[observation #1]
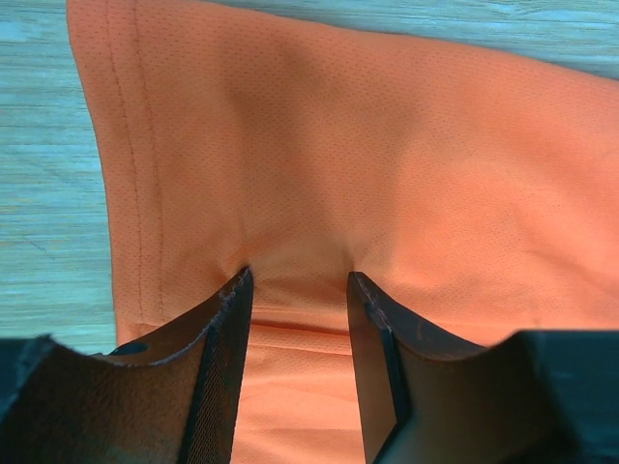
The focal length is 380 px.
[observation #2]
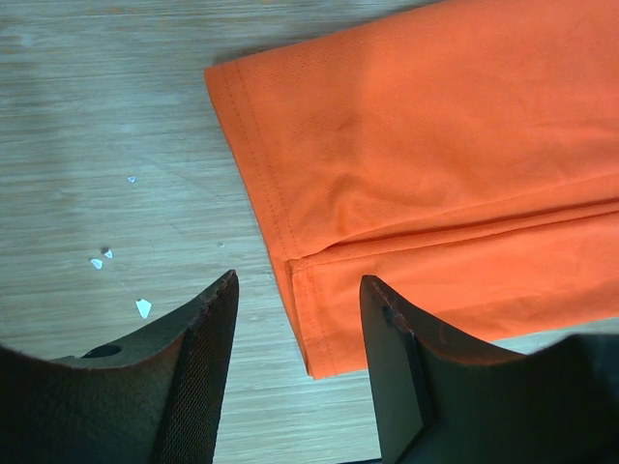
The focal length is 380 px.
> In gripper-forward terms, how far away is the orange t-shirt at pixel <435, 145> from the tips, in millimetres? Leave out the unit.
83
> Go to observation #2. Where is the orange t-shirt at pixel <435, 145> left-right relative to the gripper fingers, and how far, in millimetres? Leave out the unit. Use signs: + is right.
+70
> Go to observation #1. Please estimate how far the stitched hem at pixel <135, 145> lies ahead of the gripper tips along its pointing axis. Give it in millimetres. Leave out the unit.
19
